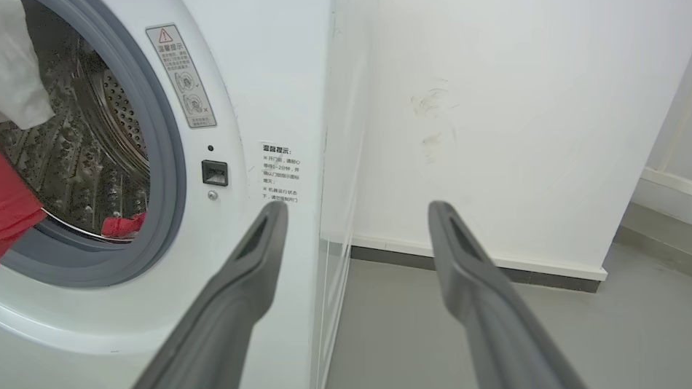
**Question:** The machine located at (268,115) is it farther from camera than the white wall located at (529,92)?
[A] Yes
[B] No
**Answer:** B

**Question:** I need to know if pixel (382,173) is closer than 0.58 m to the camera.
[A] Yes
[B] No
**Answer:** B

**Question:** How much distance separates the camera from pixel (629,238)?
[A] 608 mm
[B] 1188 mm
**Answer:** B

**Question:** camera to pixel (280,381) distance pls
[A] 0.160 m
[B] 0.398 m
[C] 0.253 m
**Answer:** B

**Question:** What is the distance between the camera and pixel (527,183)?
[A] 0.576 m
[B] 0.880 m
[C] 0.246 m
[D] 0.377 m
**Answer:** B

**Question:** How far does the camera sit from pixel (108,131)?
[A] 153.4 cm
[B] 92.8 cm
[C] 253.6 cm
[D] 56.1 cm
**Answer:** D

